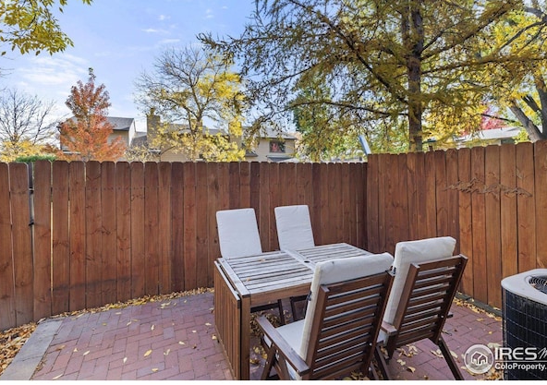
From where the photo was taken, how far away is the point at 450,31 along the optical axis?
4466 mm

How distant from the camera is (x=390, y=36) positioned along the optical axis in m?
4.51

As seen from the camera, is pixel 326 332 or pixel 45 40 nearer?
pixel 326 332

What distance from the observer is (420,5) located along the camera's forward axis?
14.3 ft

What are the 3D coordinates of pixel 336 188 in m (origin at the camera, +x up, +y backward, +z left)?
(0.07, -5.19, -1.21)

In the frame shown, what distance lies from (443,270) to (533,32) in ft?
26.1

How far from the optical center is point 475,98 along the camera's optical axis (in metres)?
4.32

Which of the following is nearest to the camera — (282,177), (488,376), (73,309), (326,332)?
(326,332)

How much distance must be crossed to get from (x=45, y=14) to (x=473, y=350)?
22.6 ft

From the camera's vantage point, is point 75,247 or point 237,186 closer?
point 75,247

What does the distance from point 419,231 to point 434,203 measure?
52 cm

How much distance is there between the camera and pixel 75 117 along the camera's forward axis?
14.0 metres

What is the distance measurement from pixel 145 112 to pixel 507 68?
44.2 feet

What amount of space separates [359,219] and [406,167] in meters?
1.39

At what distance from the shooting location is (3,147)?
1130 cm

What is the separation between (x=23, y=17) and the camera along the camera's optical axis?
393 cm

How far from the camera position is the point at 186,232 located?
4249 mm

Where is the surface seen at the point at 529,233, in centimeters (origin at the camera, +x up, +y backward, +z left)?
(-46, -300, -290)

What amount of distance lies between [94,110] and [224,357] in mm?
15574

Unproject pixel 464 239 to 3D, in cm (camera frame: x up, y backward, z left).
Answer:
(-66, -371, -265)

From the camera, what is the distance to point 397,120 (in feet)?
17.3

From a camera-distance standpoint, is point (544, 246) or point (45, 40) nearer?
point (544, 246)

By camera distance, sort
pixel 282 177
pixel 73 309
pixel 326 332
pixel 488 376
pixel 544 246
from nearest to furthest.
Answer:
1. pixel 326 332
2. pixel 488 376
3. pixel 544 246
4. pixel 73 309
5. pixel 282 177
